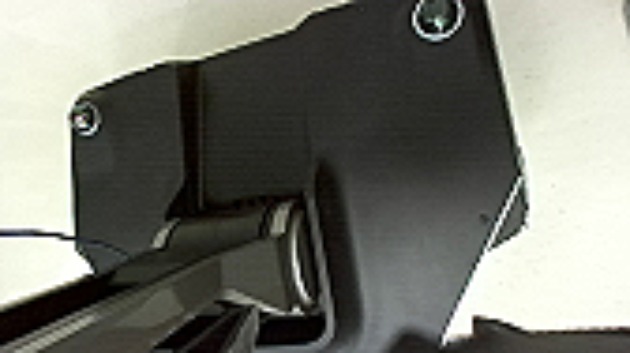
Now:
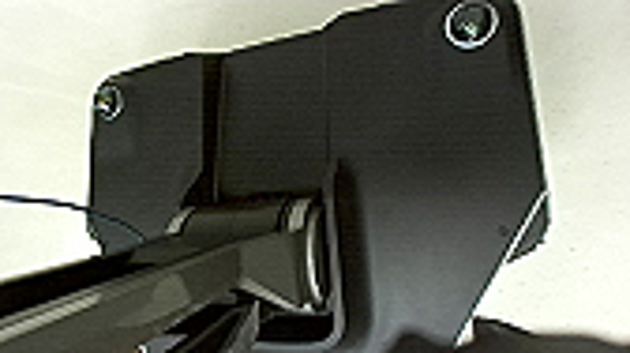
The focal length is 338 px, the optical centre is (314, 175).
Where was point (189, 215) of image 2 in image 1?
[174, 227]
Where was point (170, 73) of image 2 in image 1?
[144, 84]
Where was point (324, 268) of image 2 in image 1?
[311, 270]
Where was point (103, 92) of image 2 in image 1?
[79, 107]
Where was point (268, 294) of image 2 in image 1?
[255, 303]
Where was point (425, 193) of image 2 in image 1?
[406, 187]
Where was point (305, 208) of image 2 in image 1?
[287, 213]
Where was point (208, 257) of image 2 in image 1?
[185, 274]
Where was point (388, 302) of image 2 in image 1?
[377, 298]
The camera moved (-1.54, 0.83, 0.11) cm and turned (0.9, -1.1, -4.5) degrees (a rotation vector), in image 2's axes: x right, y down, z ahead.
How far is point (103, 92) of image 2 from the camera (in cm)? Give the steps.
Same point in image 1: (79, 107)
Lens distortion: small
With the camera's turn undone = (79, 107) rotated by (-0.9, 1.1, 4.5) degrees = (95, 96)
Parallax in x = 95 − 103 = -8 px, too small to triangulate
Depth by eye ≈ 54.0 cm
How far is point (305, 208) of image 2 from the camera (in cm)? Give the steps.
Same point in image 1: (287, 213)
Lens distortion: small
With the camera's turn undone = (287, 213) rotated by (-0.9, 1.1, 4.5) degrees = (290, 216)
Parallax in x = 290 − 305 = -15 px
Pixels from centre = 290 − 314 = -24 px
Depth = (focal length × move right − pixels from centre × move ahead) ÷ parallax = (338 × (-1.54) − (-24) × 0.11) ÷ (-15) = (-520.52 − (-2.64)) ÷ (-15) = -517.88 ÷ (-15) = 34.5 cm
